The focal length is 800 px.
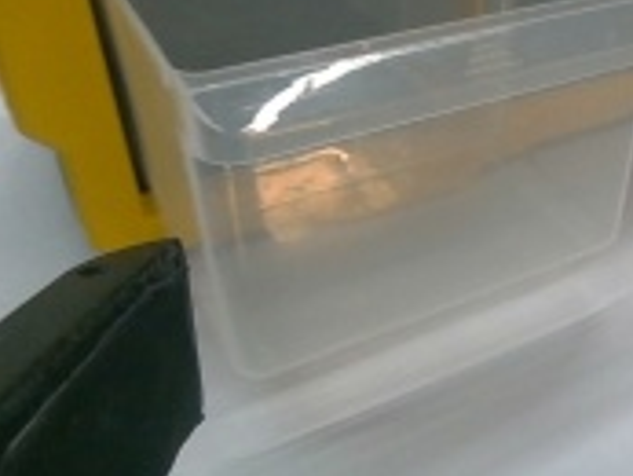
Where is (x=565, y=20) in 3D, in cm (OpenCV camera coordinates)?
(5.2, -4.6, 16.0)

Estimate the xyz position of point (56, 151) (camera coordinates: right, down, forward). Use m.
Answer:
(-0.068, -0.023, 0.233)

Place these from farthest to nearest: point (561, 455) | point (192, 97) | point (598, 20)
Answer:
point (561, 455) > point (598, 20) > point (192, 97)

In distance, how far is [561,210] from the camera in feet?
0.66

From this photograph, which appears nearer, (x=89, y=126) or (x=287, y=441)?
(x=287, y=441)

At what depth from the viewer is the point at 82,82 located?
0.730ft

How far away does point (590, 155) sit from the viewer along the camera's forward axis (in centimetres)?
19.4

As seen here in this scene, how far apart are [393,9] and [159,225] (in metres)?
0.10

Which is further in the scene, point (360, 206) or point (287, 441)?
point (287, 441)

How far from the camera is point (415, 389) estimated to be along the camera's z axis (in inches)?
8.45

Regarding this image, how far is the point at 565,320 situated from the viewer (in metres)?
0.23

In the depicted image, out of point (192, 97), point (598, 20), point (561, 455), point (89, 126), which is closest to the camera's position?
point (192, 97)

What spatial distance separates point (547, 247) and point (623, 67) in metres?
0.05

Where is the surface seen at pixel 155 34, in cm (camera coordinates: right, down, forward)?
(-4.2, -5.6, 22.9)

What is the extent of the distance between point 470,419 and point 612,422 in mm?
38

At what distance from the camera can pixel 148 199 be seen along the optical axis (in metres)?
0.25

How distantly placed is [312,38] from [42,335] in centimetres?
17.7

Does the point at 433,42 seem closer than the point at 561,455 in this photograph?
Yes

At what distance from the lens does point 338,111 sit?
0.15 meters

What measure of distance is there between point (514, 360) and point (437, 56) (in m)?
0.10

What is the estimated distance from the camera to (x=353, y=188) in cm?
17.6

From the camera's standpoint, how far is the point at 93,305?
0.08m
